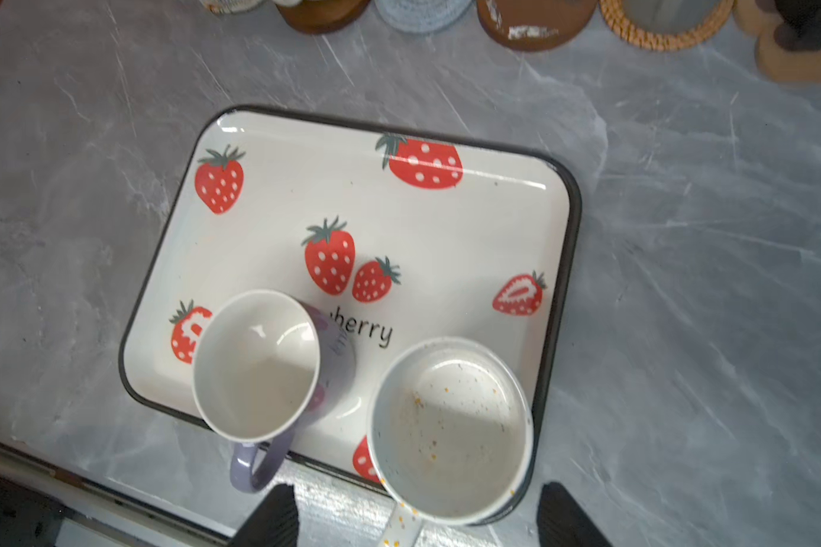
From the end effector fingertips to the speckled white mug at 449,427 it is 21 centimeters.
The horizontal offset in the image from the tool tip to the lavender mug at 257,363 is 13 centimeters left.
